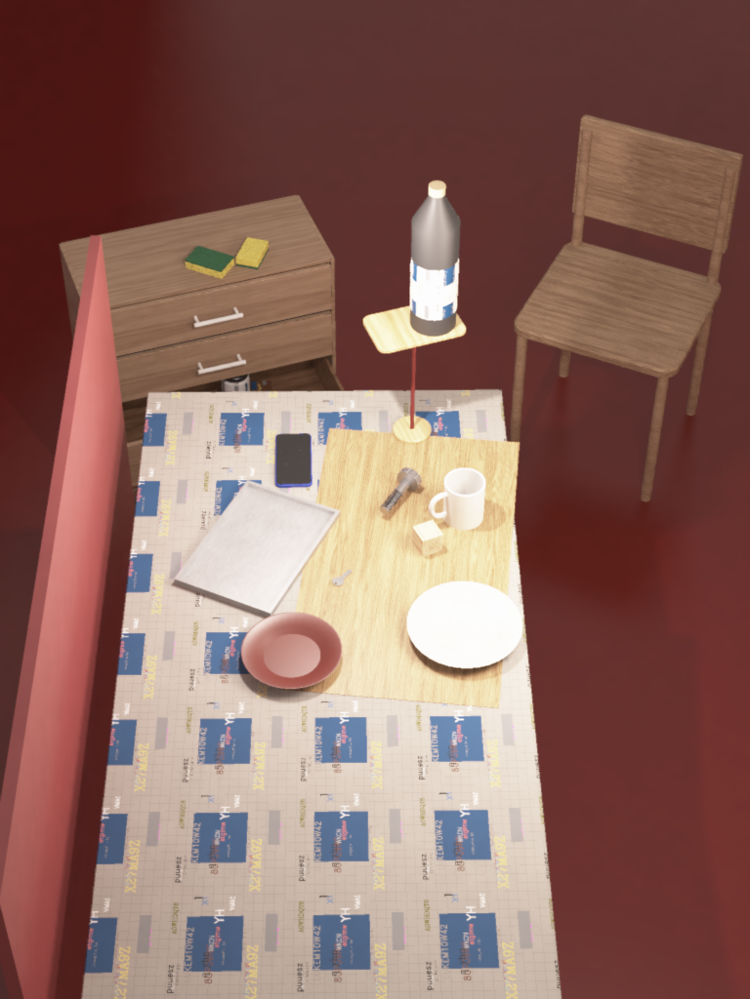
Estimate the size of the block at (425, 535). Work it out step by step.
Real span ~ 5.6 cm
Edge pixels: (422, 524), (432, 553)
Span in pixels = sqrt((432 - 422)**2 + (553 - 524)**2) = 31 px
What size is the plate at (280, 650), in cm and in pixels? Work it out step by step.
Real span ~ 17.7 cm
Edge pixels: (241, 650), (342, 650)
Span in pixels = 342 - 241 = 101 px
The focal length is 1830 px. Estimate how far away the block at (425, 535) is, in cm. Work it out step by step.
Depth = focal length * real span / span in pixels = 1830 * 5.6 / 31 = 330.6 cm
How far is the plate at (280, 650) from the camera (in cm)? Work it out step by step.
Depth = focal length * real span / span in pixels = 1830 * 17.7 / 101 = 320.7 cm
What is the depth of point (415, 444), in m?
3.64
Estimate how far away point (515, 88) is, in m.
6.32
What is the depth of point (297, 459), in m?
3.59
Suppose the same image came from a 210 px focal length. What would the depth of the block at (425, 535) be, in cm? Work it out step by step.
Depth = focal length * real span / span in pixels = 210 * 5.6 / 31 = 37.9 cm
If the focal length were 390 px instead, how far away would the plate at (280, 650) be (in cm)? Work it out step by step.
Depth = focal length * real span / span in pixels = 390 * 17.7 / 101 = 68.3 cm
